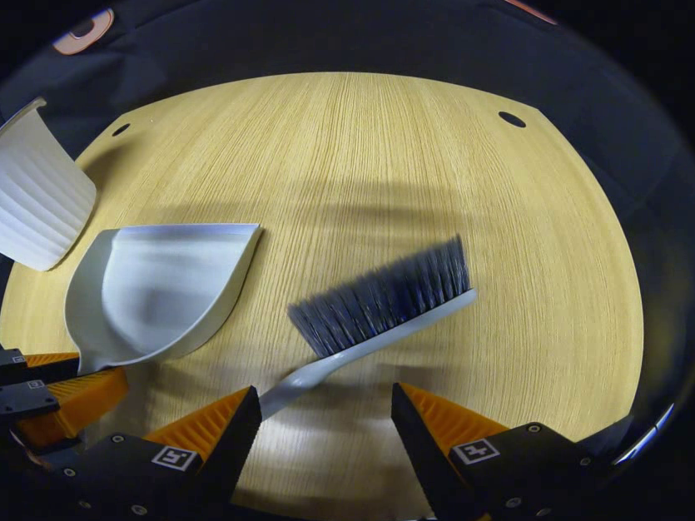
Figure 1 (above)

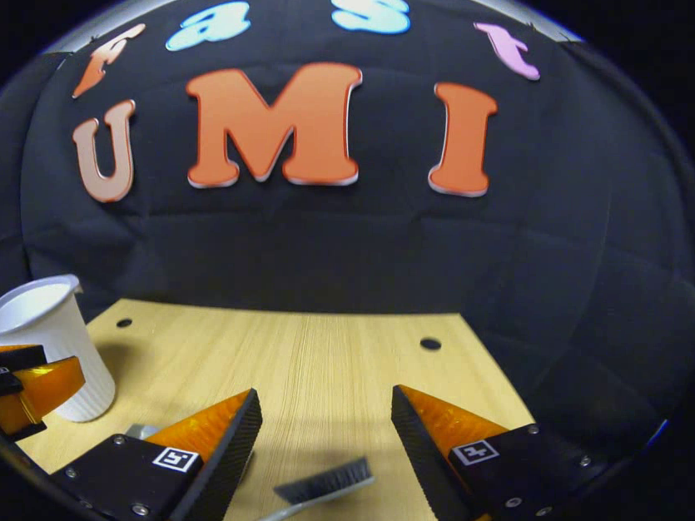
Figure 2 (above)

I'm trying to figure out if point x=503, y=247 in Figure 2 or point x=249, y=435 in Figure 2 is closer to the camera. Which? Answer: Point x=249, y=435 in Figure 2
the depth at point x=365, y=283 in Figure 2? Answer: Approximately 55.6 centimeters
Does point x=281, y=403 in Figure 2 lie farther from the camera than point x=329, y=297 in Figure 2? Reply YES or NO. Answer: NO
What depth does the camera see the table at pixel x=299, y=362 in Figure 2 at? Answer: Approximately 46.1 centimeters
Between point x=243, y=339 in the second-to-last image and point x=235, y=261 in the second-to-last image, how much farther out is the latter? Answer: Approximately 2.8 centimeters
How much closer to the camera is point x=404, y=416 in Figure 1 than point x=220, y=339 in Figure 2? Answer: 39.3 centimeters
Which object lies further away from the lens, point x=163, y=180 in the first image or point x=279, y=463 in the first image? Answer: Point x=163, y=180 in the first image
